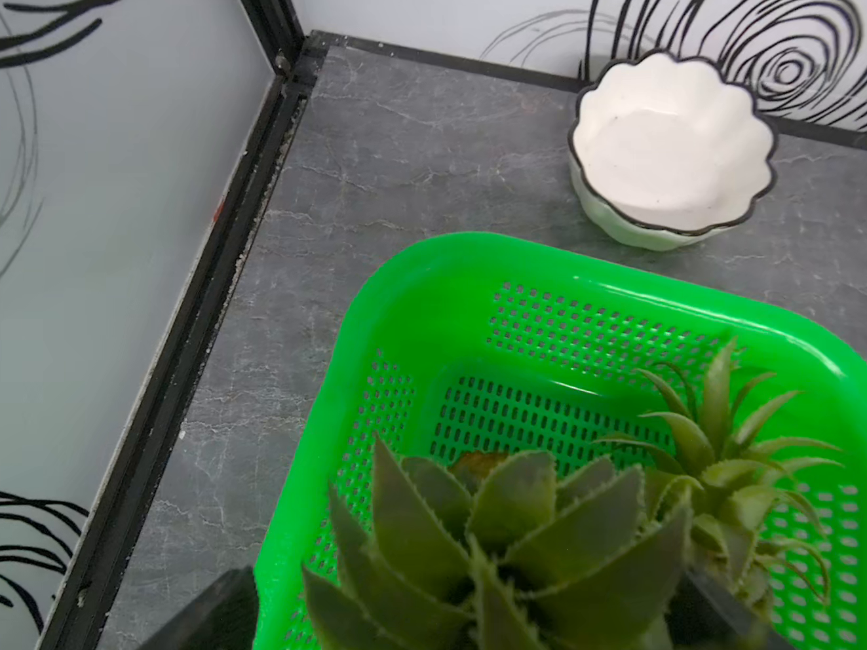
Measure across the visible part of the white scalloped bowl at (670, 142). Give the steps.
Actual span ≈ 14.3 cm
Edge pixels: (572, 185), (755, 112)
Span in the image = √((755 − 572)² + (185 − 112)²) = 197 px
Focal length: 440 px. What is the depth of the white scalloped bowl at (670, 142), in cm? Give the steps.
Distance from the camera = focal length × actual span ÷ span in the image = 440 × 14.3 ÷ 197 = 31.9 cm
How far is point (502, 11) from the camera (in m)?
0.364
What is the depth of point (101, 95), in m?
0.272
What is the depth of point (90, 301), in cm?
29.2
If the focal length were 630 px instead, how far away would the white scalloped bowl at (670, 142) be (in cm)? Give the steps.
Distance from the camera = focal length × actual span ÷ span in the image = 630 × 14.3 ÷ 197 = 45.7 cm
